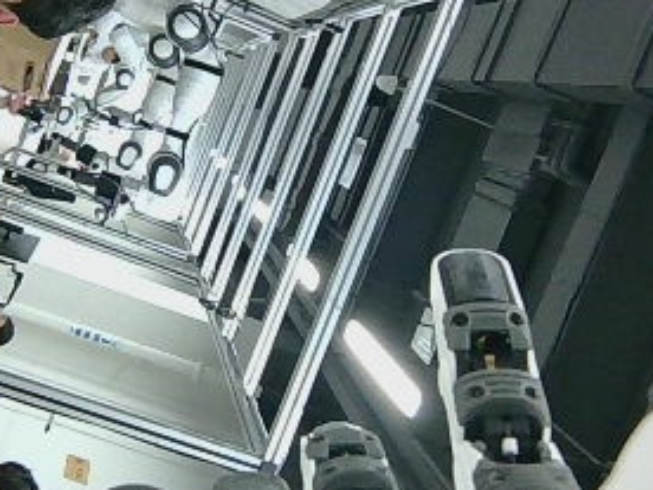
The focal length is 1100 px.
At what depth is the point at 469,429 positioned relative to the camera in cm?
23.6

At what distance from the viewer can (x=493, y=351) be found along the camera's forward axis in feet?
0.826

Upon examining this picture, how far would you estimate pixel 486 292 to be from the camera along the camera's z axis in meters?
0.270

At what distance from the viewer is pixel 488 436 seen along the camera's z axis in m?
0.229

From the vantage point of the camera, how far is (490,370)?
0.237m

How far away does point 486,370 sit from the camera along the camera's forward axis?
23.6 cm

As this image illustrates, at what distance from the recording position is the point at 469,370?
0.819 ft

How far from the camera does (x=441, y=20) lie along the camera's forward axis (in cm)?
234.0
